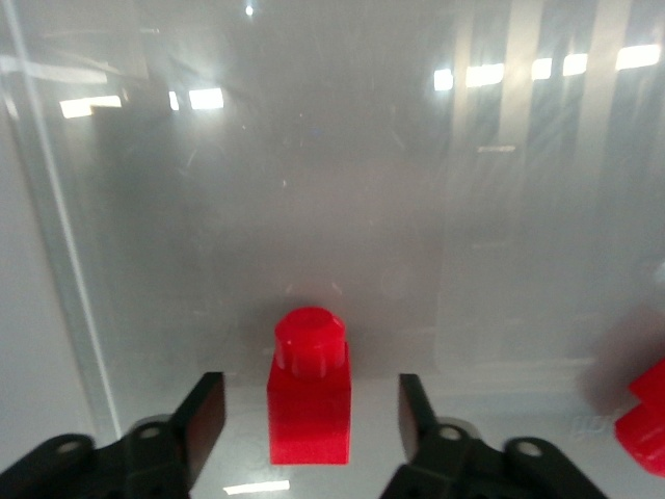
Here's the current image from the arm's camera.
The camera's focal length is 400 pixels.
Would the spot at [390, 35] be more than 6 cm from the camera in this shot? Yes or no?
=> yes
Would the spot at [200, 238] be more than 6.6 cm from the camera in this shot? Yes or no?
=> yes
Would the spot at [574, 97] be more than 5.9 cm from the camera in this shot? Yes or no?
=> yes
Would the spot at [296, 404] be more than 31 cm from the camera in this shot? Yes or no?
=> no
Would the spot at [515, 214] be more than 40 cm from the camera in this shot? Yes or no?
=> no
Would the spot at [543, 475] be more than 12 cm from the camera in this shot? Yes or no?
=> no
